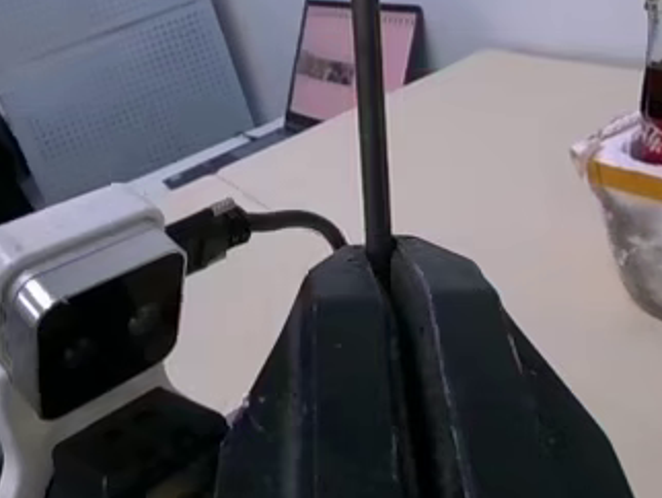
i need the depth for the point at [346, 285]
82 mm.
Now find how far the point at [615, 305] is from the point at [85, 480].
370 mm.
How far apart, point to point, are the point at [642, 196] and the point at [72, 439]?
318 mm.
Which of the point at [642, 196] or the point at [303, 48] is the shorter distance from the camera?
The point at [642, 196].
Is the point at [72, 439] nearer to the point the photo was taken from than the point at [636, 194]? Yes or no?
Yes.
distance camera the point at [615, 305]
485 mm.
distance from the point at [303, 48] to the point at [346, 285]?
1289 mm.
